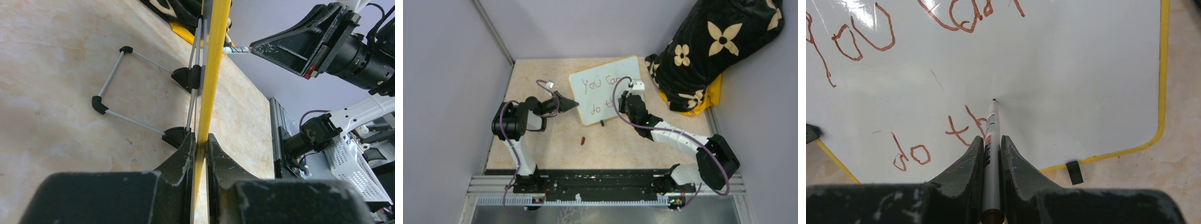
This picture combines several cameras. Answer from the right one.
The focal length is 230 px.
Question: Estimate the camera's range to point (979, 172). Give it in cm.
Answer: 9.5 centimetres

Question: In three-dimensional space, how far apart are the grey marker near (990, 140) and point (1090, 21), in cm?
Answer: 12.6 centimetres

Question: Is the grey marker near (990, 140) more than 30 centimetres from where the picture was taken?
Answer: nope

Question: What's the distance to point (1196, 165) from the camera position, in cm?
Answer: 25.0 centimetres

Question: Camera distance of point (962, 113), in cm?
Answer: 22.4 centimetres

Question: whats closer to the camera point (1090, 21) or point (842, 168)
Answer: point (1090, 21)

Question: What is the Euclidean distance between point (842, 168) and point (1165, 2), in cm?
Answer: 35.2 centimetres

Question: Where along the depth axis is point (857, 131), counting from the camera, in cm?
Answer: 23.2 centimetres

